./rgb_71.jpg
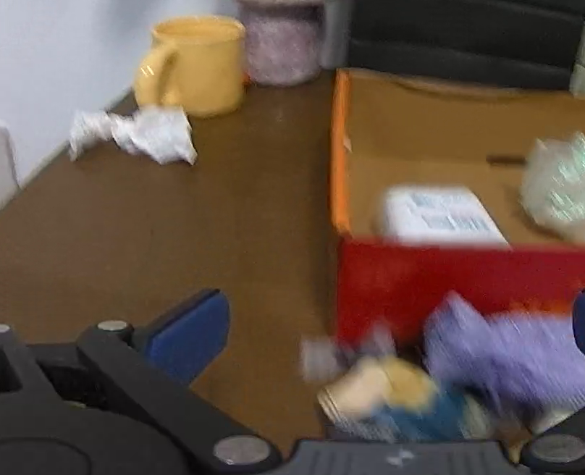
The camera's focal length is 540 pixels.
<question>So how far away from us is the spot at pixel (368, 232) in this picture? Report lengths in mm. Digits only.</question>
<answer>364</answer>
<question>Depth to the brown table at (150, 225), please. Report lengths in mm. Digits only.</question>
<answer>364</answer>
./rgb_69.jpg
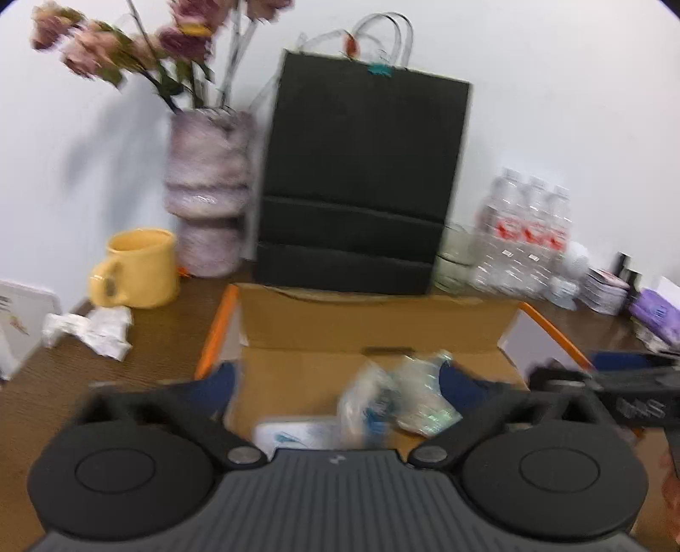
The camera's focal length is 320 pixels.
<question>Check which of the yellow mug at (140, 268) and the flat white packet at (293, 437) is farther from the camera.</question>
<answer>yellow mug</answer>
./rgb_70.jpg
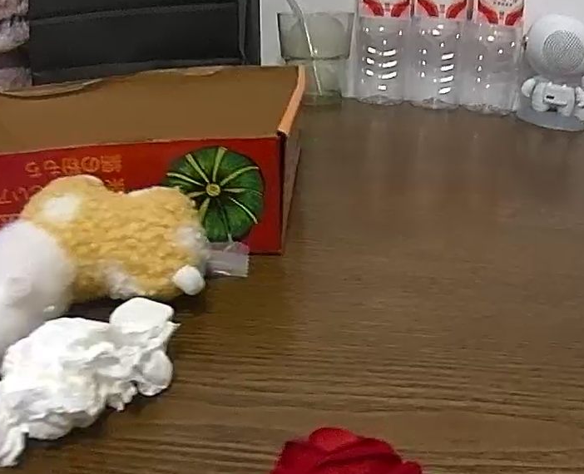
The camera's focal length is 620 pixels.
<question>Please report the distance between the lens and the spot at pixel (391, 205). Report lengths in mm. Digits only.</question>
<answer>428</answer>
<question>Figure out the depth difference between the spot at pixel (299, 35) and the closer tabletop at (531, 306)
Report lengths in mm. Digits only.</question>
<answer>391</answer>
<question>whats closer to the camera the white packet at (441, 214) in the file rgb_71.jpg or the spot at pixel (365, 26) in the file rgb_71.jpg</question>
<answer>white packet at (441, 214) in the file rgb_71.jpg</answer>
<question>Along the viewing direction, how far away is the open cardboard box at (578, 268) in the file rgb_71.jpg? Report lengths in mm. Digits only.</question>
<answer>235</answer>
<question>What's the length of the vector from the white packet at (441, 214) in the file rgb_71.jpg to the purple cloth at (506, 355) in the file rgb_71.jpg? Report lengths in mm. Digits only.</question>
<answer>111</answer>
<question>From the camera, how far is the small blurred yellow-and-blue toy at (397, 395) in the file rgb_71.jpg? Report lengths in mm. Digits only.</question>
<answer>223</answer>
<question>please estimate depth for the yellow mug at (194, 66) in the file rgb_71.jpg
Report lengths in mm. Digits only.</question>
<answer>486</answer>
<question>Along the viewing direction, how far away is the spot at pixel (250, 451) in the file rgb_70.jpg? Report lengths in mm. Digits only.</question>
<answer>217</answer>
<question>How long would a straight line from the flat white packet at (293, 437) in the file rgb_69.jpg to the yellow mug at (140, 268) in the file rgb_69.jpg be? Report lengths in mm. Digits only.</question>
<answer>278</answer>
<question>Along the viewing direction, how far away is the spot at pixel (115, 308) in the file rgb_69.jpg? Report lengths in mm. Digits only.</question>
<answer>302</answer>
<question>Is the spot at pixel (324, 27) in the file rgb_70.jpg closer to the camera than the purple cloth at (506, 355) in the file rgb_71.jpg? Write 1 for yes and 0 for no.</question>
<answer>0</answer>
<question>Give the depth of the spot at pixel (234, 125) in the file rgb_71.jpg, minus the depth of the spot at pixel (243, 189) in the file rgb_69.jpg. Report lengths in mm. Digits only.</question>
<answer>89</answer>
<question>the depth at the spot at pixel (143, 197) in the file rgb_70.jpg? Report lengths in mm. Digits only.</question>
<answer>299</answer>
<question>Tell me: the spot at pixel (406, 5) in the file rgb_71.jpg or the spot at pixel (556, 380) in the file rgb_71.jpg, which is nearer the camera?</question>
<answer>spot at pixel (556, 380) in the file rgb_71.jpg</answer>
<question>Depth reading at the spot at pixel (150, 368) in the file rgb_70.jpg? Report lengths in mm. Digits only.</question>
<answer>239</answer>
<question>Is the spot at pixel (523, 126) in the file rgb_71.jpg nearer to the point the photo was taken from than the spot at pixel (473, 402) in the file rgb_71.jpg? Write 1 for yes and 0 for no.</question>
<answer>0</answer>
